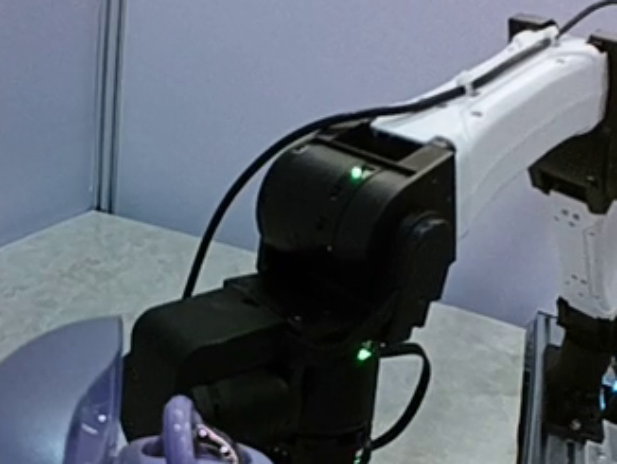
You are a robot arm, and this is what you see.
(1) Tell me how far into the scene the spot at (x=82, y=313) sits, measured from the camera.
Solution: Roughly 68.7 centimeters.
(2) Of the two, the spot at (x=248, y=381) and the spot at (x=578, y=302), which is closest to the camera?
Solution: Pretty sure it's the spot at (x=248, y=381).
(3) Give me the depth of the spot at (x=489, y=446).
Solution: The depth is 57.4 centimeters.
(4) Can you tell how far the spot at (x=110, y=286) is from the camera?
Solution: It's 75.9 centimeters away.
